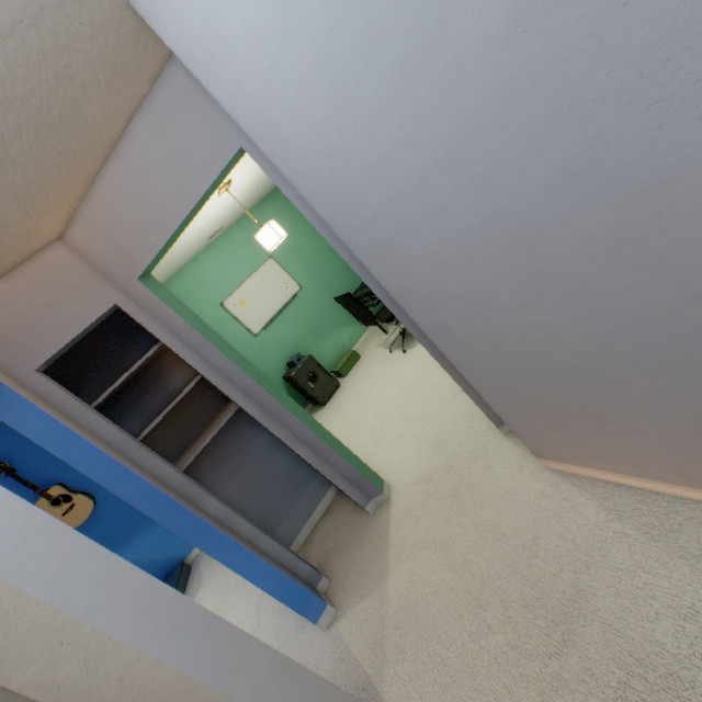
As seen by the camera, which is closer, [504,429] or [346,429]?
[504,429]

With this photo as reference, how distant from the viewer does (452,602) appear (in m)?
1.66

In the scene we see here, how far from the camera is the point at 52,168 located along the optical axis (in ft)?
4.58

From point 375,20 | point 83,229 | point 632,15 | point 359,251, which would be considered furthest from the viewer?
point 83,229

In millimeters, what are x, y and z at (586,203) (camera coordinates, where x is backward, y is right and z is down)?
(-763, 512, -321)

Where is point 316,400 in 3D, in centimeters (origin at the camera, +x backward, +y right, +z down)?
(-468, -46, 67)

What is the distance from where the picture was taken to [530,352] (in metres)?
1.23

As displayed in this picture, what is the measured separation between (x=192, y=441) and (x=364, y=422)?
1.65m

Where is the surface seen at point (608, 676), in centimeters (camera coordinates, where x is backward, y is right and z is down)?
(-113, 83, 105)

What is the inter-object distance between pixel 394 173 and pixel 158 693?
4.30 ft

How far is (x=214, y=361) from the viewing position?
81.9 inches

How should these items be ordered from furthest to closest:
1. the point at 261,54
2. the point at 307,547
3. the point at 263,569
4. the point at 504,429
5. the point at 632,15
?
the point at 307,547, the point at 504,429, the point at 263,569, the point at 261,54, the point at 632,15

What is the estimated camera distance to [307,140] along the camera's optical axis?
43.4 inches

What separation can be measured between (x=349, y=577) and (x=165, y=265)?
3422mm

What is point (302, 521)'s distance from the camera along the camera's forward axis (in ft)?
9.39

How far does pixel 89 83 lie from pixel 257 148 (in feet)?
1.96

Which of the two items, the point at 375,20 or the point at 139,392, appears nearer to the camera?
the point at 375,20

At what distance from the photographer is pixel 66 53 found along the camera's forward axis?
3.52 feet

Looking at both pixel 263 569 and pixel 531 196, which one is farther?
pixel 263 569

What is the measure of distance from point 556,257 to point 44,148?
5.82ft

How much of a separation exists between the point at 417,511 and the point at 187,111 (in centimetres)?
244

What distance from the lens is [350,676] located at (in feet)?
5.76

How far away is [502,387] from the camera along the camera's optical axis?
1.49 meters
